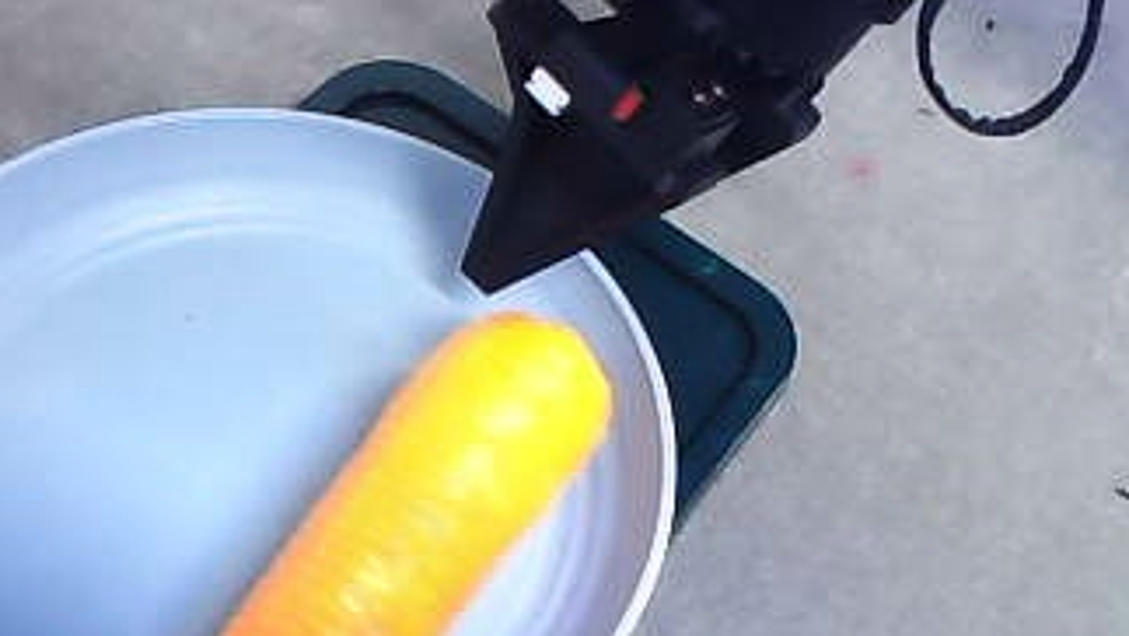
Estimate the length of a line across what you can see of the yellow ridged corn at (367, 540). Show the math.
True size ≈ 4.2 cm
Opposite edges: (319, 503), (456, 611)
Apparent size = √((456 − 319)² + (611 − 503)²) = 174 px
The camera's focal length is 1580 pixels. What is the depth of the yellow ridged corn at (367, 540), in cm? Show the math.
Distance = focal length × true size ÷ apparent size = 1580 × 4.2 ÷ 174 = 38.1 cm
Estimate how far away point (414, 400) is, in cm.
39.7
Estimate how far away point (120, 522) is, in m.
0.396
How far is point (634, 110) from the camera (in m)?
0.382
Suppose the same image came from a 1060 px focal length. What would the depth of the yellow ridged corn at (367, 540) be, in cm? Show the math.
Distance = focal length × true size ÷ apparent size = 1060 × 4.2 ÷ 174 = 25.6 cm
